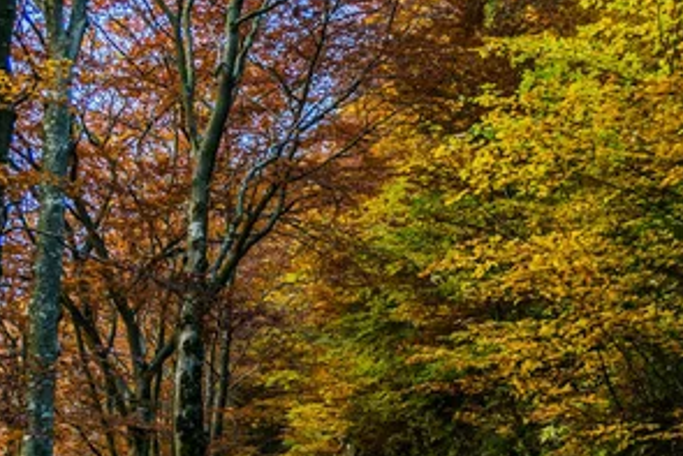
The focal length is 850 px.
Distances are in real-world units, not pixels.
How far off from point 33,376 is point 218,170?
8206 millimetres

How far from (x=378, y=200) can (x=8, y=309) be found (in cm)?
621

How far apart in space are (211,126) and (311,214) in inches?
270

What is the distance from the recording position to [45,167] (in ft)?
30.9

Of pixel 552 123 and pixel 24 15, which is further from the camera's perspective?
pixel 24 15

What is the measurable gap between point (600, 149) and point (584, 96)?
512 mm

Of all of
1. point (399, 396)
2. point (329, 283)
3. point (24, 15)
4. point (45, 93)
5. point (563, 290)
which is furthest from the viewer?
point (399, 396)

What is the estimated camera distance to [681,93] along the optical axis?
22.7 feet

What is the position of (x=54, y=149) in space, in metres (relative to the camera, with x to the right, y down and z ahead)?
(-3.08, -0.84, 9.44)

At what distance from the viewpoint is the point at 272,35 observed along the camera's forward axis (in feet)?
48.6

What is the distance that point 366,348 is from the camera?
17.5 m

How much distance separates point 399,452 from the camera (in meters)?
21.5

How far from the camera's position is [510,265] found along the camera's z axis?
356 inches

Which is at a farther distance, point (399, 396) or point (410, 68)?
point (399, 396)

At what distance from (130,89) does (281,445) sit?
17.2 meters

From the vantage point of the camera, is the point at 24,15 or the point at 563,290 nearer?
the point at 563,290

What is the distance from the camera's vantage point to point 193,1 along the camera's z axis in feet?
46.1

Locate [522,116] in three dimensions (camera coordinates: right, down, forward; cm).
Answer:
(175, -107, 825)

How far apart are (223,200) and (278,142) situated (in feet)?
8.37

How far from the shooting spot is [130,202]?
14737mm

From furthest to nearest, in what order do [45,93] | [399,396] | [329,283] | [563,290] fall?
[399,396] → [329,283] → [45,93] → [563,290]

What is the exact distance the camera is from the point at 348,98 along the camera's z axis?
1454cm

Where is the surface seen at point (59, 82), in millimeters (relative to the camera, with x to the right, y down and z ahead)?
(-2954, -1519, 9245)
